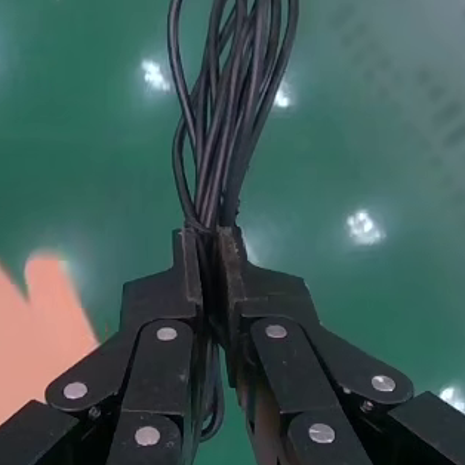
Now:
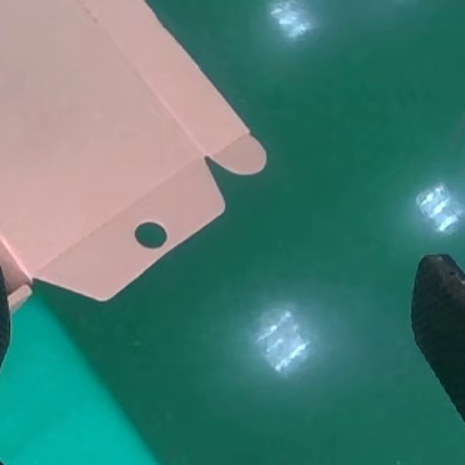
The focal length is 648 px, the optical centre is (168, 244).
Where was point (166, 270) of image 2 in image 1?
out of view
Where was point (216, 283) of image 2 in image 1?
out of view
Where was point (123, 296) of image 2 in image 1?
out of view
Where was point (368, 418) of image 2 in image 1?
out of view
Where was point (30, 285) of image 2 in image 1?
out of view
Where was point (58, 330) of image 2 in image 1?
out of view
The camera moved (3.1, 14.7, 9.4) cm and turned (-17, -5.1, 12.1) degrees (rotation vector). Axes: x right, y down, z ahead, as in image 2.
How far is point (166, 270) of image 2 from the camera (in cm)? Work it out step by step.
Match in image 1: out of view, so can't triangulate
Depth by eye ≈ 54.0 cm
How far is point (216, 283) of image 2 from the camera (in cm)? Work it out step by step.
Match in image 1: out of view, so can't triangulate
Depth by eye ≈ 55.2 cm
